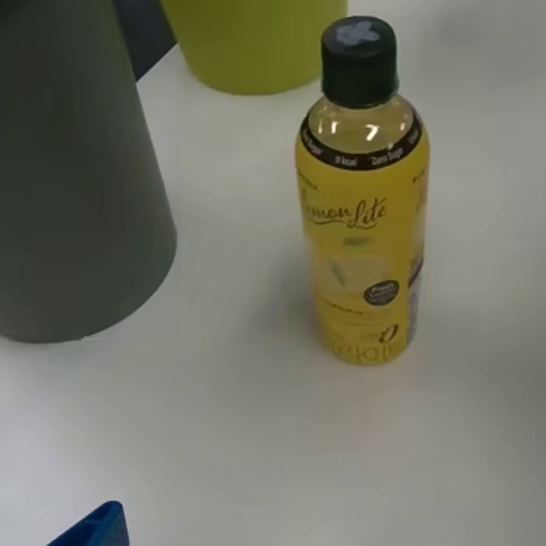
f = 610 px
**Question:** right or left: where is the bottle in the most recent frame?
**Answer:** Right

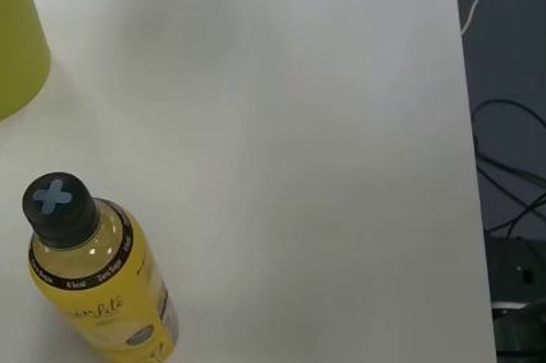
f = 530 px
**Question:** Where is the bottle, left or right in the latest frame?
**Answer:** Left

